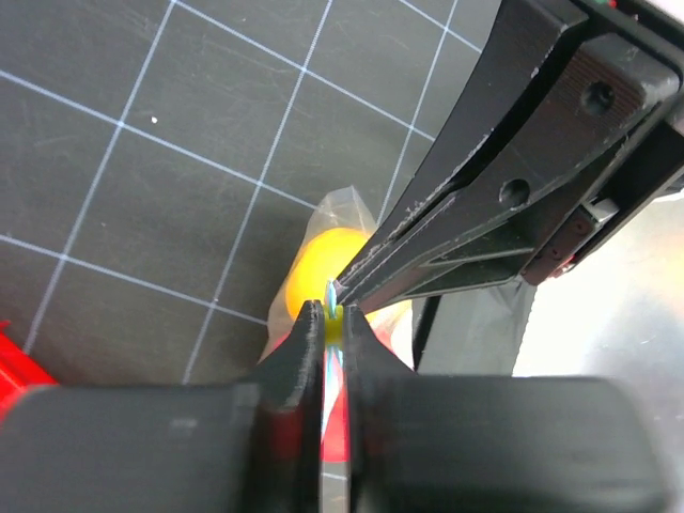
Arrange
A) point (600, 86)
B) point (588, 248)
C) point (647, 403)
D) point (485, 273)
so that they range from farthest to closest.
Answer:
point (647, 403) → point (485, 273) → point (588, 248) → point (600, 86)

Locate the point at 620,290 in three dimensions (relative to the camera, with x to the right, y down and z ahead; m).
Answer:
(0.315, 0.036, 0.471)

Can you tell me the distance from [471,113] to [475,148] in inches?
0.42

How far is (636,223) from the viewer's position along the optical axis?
47.7 centimetres

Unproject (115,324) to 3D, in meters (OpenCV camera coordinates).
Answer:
(-0.167, 0.048, 0.307)

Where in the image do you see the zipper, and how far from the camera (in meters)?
[332,292], 0.151 meters

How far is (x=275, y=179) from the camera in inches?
13.52

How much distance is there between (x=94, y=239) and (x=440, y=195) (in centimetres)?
26.6

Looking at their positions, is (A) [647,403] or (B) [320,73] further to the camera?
(A) [647,403]

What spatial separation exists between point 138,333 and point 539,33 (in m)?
0.31

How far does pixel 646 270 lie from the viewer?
1.588 feet

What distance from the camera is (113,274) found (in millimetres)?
305

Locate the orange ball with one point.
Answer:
(319, 268)

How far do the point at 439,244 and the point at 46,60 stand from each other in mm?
309

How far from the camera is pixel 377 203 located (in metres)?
0.37

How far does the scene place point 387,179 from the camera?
1.237 feet

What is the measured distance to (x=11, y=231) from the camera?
0.28 meters

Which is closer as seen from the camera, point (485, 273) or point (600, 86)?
point (600, 86)

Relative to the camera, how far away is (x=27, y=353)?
288 millimetres
